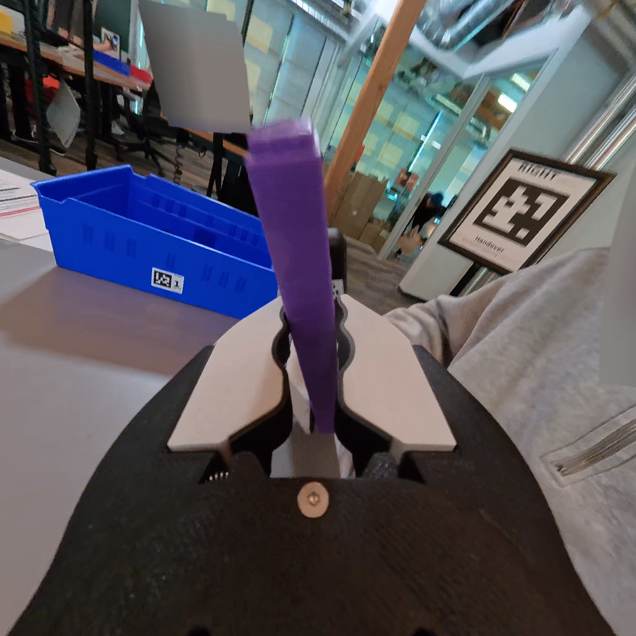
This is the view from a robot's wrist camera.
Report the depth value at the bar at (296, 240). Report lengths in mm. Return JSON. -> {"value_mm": 83}
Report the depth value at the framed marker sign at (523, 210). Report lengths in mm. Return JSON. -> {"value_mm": 707}
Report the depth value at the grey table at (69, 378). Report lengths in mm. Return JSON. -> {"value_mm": 245}
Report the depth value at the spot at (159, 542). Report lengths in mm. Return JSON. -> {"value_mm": 45}
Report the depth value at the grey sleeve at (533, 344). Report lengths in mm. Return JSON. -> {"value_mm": 287}
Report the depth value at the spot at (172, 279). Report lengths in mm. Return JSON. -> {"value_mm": 367}
